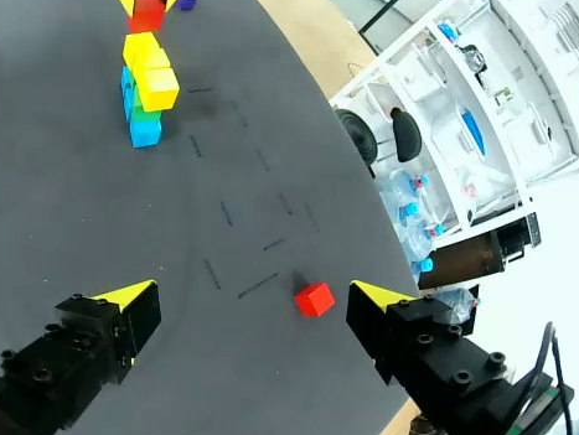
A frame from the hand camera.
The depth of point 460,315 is 1.39 meters.
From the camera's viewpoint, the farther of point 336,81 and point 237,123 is point 336,81.
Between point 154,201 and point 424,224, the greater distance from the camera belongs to point 424,224.
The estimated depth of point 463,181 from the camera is 1.31 meters.
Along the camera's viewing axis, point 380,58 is 1.24 meters out.
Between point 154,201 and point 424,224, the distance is 1.27 meters.
